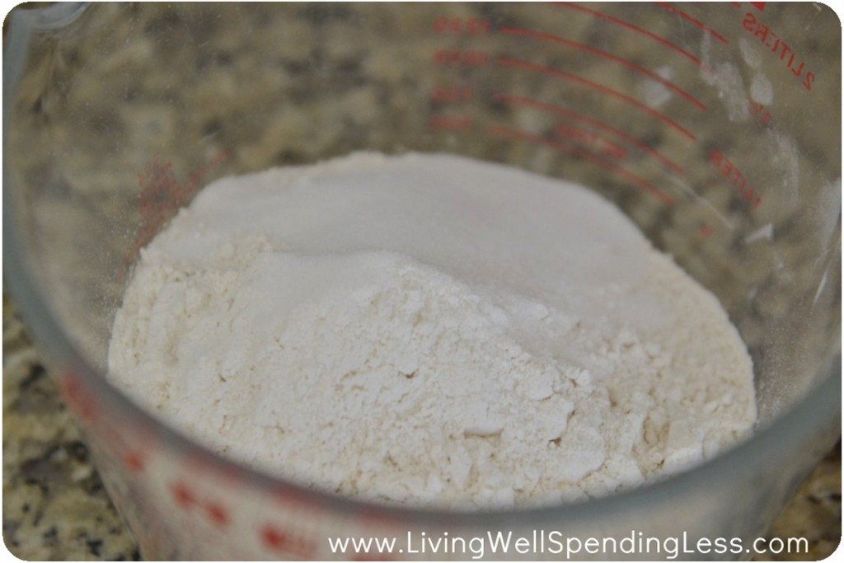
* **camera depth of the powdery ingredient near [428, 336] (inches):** 13
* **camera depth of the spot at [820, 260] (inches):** 14
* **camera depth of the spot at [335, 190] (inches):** 15
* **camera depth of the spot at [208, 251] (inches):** 15
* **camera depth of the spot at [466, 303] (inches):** 13
